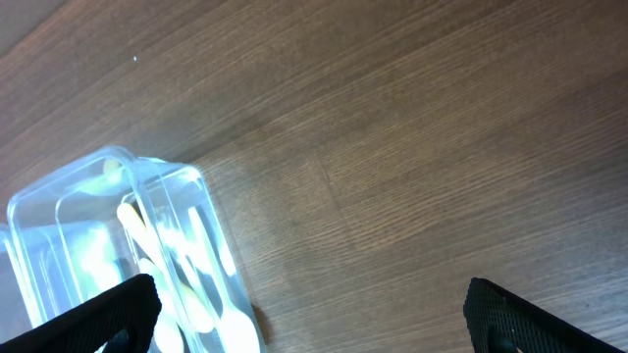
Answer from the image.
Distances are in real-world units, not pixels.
Compute the norm of the vector from pixel [257, 267] to pixel [289, 229].
5.0 centimetres
How far into the scene is pixel [257, 267], counting from the camera?
30.5 centimetres
From where this photo was taken, how far away is pixel [610, 58]?
23.2 centimetres
how far is pixel [364, 107] from pixel [454, 252] in real life
14.3 centimetres
